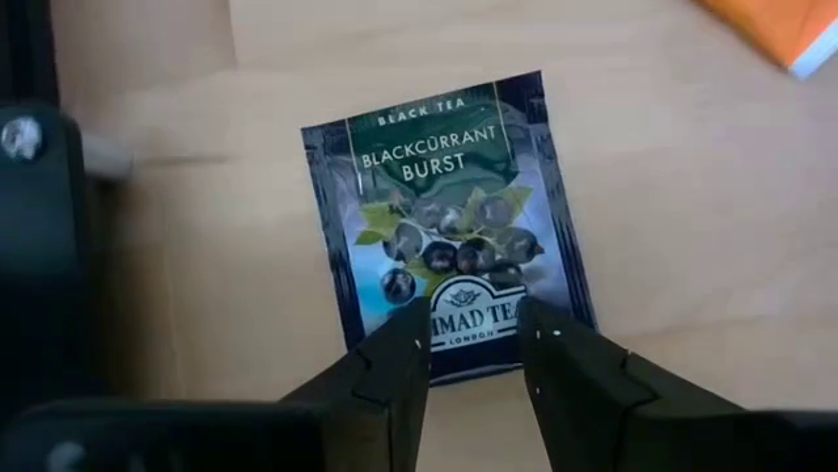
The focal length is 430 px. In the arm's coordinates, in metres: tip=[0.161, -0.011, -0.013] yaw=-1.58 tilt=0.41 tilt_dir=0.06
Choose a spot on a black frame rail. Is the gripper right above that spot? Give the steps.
Black frame rail: pixel (38, 197)
Where the gripper would land: (462, 314)
Error right in the picture ≈ -0.100 m
Error up in the picture ≈ 0.029 m
Picture right, in the arm's axes = (cos(yaw), sin(yaw)) = (cos(-1.58), sin(-1.58)) = (-0.009, -1.000)
Picture up, in the arm's axes = (-sin(yaw), cos(yaw)) = (1.000, -0.009)
Move = error right · picture right + error up · picture up = -0.100 · (-0.009, -1.000) + 0.029 · (1.000, -0.009) = (0.030, 0.100) m
Goal = tip + move = (0.161, -0.011) + (0.030, 0.100) = (0.191, 0.089) m
Length of the move = √(0.030² + 0.100²) = 0.104 m
Lined up (within 0.02 m)? 0.104 ≥ 0.02, so no
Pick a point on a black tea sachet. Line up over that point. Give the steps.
Black tea sachet: pixel (445, 209)
Where the gripper would land: (462, 314)
Error right in the picture ≈ -0.004 m
Error up in the picture ≈ 0.028 m
Picture right, in the arm's axes = (cos(yaw), sin(yaw)) = (cos(-1.58), sin(-1.58)) = (-0.009, -1.000)
Picture up, in the arm's axes = (-sin(yaw), cos(yaw)) = (1.000, -0.009)
Move = error right · picture right + error up · picture up = -0.004 · (-0.009, -1.000) + 0.028 · (1.000, -0.009) = (0.028, 0.004) m
Goal = tip + move = (0.161, -0.011) + (0.028, 0.004) = (0.189, -0.007) m
Length of the move = √(0.028² + 0.004²) = 0.028 m
Lined up before moving (within 0.02 m)? 0.028 ≥ 0.02, so no
